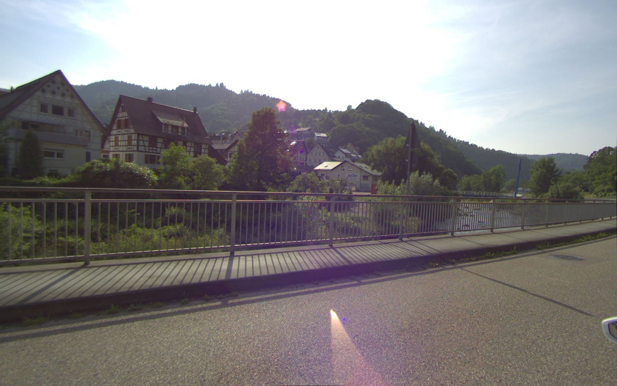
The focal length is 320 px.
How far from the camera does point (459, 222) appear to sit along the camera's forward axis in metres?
10.4

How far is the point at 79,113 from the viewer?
40786mm

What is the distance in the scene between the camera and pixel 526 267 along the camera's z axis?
6.86 meters

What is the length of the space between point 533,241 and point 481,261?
407 centimetres

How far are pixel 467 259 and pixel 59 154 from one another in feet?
154

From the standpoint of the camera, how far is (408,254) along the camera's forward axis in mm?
6972

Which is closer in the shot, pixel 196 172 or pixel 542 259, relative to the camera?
pixel 542 259

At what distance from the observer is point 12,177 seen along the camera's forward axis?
29042 mm

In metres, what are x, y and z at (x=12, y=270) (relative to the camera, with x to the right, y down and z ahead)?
(-19.14, 4.60, 20.29)

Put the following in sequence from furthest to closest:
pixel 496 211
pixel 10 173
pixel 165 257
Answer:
pixel 10 173, pixel 165 257, pixel 496 211

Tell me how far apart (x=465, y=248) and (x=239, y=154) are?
113 feet

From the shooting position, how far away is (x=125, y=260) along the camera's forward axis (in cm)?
2215

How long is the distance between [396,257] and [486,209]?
637 cm

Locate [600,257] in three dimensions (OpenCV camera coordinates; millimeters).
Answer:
(7389, 1527, 8063)

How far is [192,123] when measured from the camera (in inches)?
2297

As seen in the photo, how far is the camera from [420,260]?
701 cm

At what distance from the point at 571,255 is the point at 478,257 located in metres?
2.70

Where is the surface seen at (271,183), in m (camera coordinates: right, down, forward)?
(-4.92, -1.38, 39.72)

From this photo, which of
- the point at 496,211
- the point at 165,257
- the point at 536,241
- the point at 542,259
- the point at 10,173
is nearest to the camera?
the point at 542,259

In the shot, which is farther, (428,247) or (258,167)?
(258,167)

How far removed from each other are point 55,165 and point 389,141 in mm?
65148

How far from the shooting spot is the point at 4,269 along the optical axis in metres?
20.1

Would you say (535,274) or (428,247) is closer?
(535,274)
